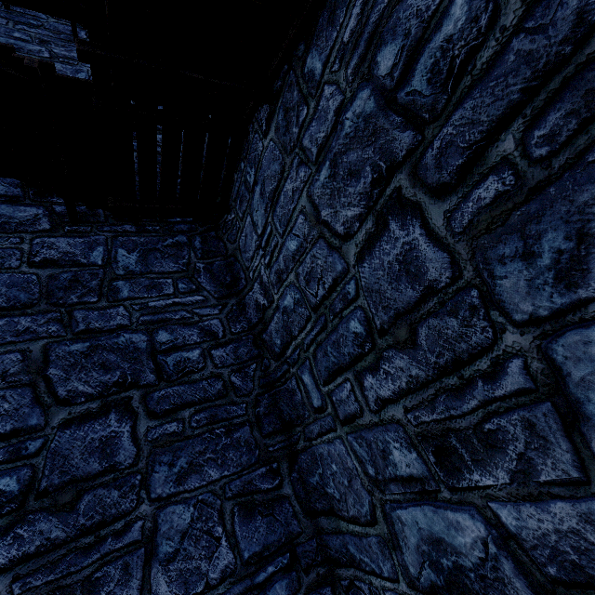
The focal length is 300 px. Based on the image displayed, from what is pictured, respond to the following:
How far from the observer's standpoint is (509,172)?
57.0 inches

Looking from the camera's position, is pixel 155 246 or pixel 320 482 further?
pixel 155 246

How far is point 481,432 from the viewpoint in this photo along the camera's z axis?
172 cm

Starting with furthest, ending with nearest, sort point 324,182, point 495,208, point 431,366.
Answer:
point 324,182, point 431,366, point 495,208

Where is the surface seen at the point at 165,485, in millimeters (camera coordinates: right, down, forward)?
(-1412, 2006, 3170)

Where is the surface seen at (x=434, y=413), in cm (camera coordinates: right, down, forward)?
(91, 77, 198)

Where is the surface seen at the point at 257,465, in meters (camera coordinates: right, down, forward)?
(-0.49, 2.03, 3.59)

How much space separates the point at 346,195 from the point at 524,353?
5.47 feet

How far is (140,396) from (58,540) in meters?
1.36

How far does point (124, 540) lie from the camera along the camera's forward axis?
283cm

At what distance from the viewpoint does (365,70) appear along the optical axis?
214 centimetres

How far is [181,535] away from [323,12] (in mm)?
4978

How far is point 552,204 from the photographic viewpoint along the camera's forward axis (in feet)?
4.32

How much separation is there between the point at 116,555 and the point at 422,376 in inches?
127

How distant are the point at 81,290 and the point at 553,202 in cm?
484

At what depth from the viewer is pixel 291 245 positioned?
336 centimetres

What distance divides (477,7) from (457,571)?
329cm

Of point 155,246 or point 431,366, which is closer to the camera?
point 431,366

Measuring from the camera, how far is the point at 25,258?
3949 mm

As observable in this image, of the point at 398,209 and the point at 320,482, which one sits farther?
the point at 320,482

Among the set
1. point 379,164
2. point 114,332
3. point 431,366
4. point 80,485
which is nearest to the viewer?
point 431,366

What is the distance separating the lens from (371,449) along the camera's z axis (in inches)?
101

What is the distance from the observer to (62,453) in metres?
3.02
